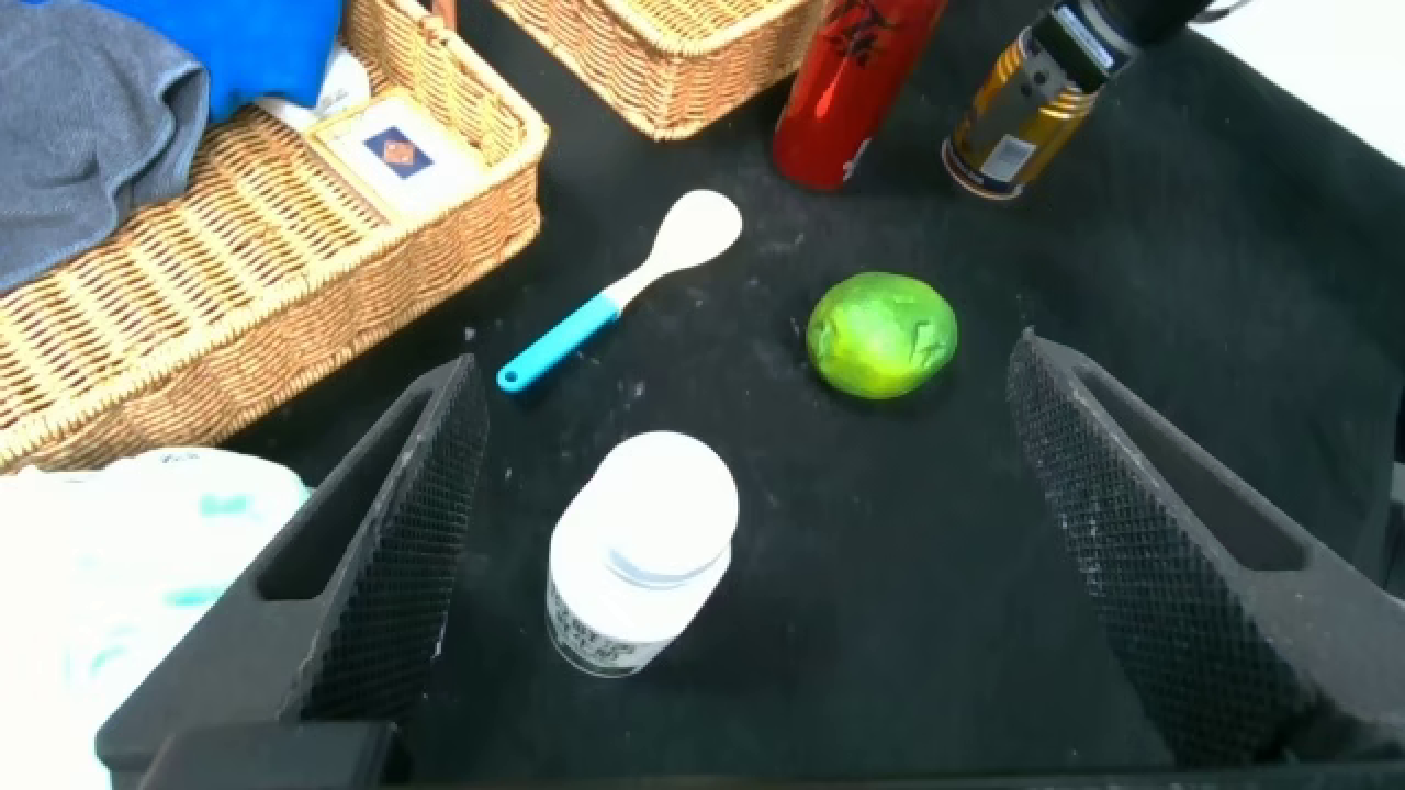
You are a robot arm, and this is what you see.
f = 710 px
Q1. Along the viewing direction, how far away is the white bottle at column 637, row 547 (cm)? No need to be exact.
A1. 18 cm.

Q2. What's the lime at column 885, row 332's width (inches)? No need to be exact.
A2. 3 in.

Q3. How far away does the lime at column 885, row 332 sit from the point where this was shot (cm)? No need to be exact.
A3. 35 cm.

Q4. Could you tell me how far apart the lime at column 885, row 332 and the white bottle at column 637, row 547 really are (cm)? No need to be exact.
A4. 21 cm.

